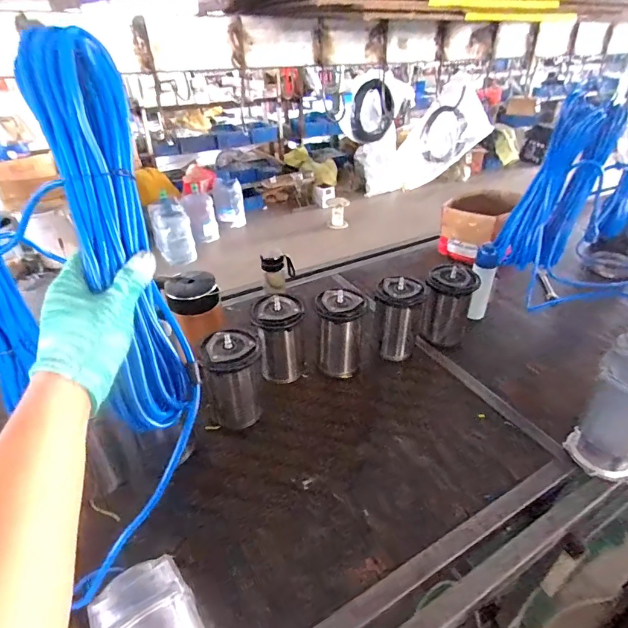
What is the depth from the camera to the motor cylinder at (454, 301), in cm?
117.3
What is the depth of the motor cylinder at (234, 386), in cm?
93.9
